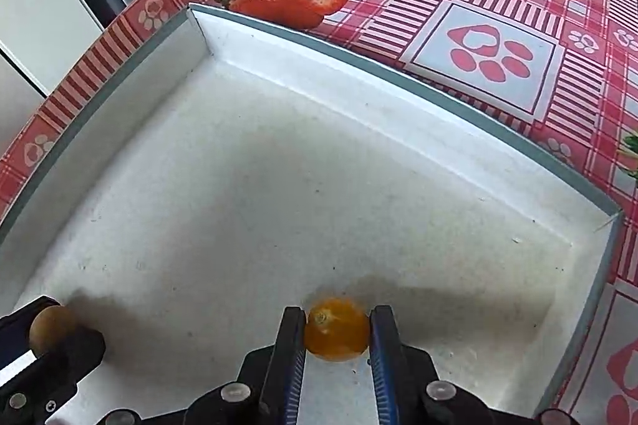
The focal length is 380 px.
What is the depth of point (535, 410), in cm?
8.8
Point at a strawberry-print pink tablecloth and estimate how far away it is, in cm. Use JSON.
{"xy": [532, 4], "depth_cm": 18.6}
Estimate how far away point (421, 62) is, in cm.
17.6
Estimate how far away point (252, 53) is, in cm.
16.4
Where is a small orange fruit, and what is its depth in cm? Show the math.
Location: (337, 329)
Endpoints: (336, 296), (336, 362)
Span in the image = 362 - 296 = 66 px
Physical span ≈ 2.1 cm
Distance from the camera = focal length · physical span / span in the image = 380 · 2.1 / 66 = 12.1 cm
